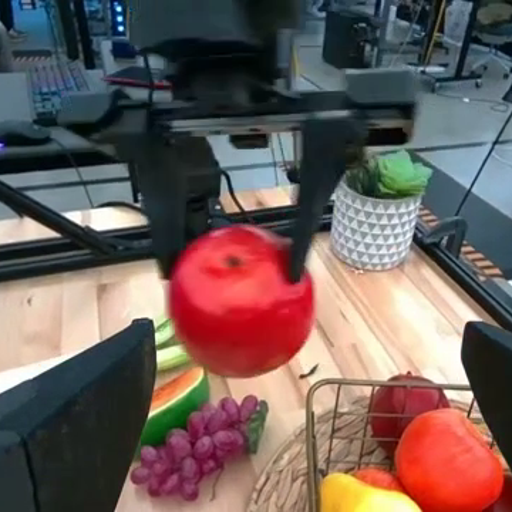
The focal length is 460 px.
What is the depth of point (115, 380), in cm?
8.1
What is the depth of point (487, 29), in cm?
491.1
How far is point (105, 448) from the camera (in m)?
0.079
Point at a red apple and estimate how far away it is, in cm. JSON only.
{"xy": [241, 312], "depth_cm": 21.6}
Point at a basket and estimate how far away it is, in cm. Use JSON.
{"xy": [342, 443], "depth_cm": 46.9}
